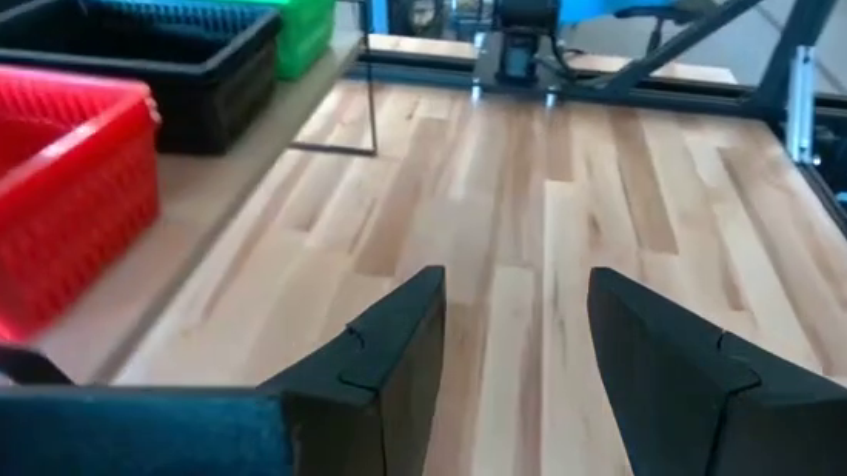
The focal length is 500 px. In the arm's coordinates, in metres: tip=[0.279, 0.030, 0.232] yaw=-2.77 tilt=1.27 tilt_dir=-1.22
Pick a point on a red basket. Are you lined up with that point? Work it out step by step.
Red basket: at (71, 191)
Where the gripper would land, going straight down: below the picture
Offset right in the picture: about -0.168 m
Offset up in the picture: about 0.081 m
Picture right, in the arm's axes = (cos(yaw), sin(yaw)) = (cos(-2.77), sin(-2.77)) = (-0.932, -0.363)
Picture up, in the arm's axes = (-sin(yaw), cos(yaw)) = (0.363, -0.932)
Move = offset right * picture right + offset up * picture up = -0.168 * (-0.932, -0.363) + 0.081 * (0.363, -0.932) = (0.186, -0.015) m
Goal = tip + move = (0.279, 0.030) + (0.186, -0.015) = (0.465, 0.015) m
Length of the move = sqrt(0.186^2 + (-0.015)^2) = 0.187 m
Lined up (within 0.02 m)? 0.187 >= 0.02, so no
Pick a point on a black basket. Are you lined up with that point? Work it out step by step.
Black basket: at (185, 45)
Where the gripper would land, going straight down: below the picture
Offset right in the picture: about -0.233 m
Offset up in the picture: about 0.299 m
Picture right, in the arm's axes = (cos(yaw), sin(yaw)) = (cos(-2.77), sin(-2.77)) = (-0.932, -0.363)
Picture up, in the arm's axes = (-sin(yaw), cos(yaw)) = (0.363, -0.932)
Move = offset right * picture right + offset up * picture up = -0.233 * (-0.932, -0.363) + 0.299 * (0.363, -0.932) = (0.326, -0.194) m
Goal = tip + move = (0.279, 0.030) + (0.326, -0.194) = (0.605, -0.164) m
Length of the move = sqrt(0.326^2 + (-0.194)^2) = 0.379 m
Lined up (within 0.02 m)? 0.379 >= 0.02, so no
